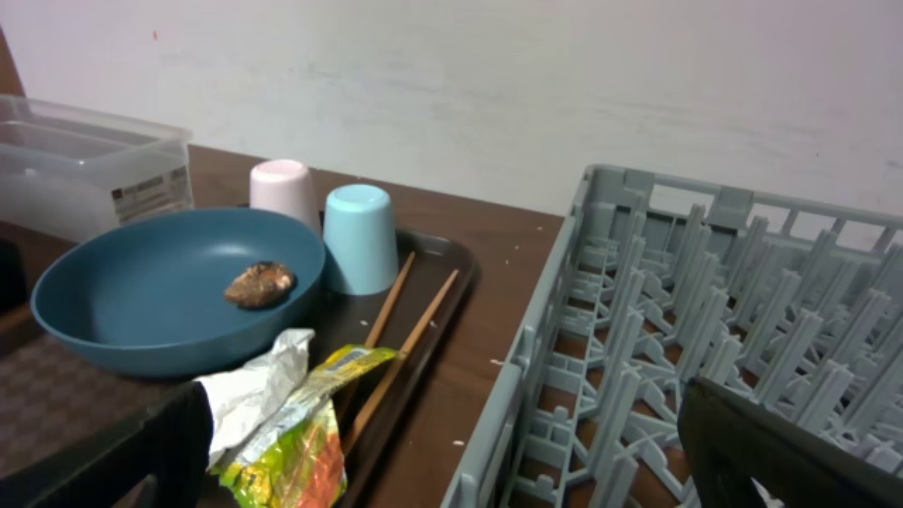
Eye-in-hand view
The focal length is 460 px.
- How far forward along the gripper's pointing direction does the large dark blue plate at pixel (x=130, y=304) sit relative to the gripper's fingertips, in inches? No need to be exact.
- 10 in
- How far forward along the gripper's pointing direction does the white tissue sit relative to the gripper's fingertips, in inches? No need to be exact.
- 5 in
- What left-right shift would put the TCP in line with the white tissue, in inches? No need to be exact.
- 5 in left
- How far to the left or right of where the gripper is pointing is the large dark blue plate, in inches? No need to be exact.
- 10 in left
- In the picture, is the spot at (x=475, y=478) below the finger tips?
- yes
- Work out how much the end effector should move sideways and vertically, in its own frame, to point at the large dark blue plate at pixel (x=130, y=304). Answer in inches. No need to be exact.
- 10 in left, 5 in down
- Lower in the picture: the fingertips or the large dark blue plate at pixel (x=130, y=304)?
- the fingertips
